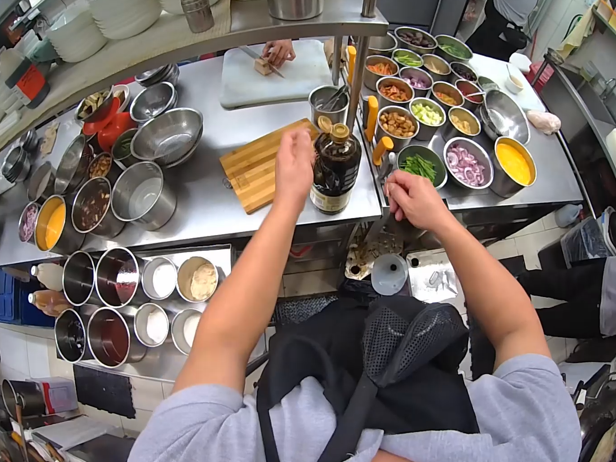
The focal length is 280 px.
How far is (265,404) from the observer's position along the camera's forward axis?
0.740 ft

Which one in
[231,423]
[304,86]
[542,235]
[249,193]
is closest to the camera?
[231,423]

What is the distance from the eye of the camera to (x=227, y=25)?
0.404 meters

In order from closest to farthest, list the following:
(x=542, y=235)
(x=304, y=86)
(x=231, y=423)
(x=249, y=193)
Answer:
(x=231, y=423) → (x=249, y=193) → (x=304, y=86) → (x=542, y=235)

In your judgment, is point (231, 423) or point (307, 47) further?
point (307, 47)

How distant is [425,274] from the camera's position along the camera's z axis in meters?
1.161

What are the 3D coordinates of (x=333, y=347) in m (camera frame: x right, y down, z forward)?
(0.035, 0.156, 0.344)

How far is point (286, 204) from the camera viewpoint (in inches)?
15.72

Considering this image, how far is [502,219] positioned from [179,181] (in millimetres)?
1885

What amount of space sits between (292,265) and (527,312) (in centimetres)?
131.6

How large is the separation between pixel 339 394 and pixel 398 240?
1.065 m

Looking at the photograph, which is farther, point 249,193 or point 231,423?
point 249,193

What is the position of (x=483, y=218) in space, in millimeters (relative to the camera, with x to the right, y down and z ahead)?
(1136, -79, 1526)

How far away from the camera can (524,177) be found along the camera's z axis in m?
0.671

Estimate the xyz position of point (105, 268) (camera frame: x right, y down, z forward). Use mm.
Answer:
(-636, 117, 693)

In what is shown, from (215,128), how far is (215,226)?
1.279 feet

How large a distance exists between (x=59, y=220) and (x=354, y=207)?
1009mm

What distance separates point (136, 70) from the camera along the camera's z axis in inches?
24.47

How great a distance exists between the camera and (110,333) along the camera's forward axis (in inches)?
28.23

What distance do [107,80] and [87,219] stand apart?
41.6cm

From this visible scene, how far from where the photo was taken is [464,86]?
0.830m

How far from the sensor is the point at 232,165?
751 mm

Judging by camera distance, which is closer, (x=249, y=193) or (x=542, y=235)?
(x=249, y=193)
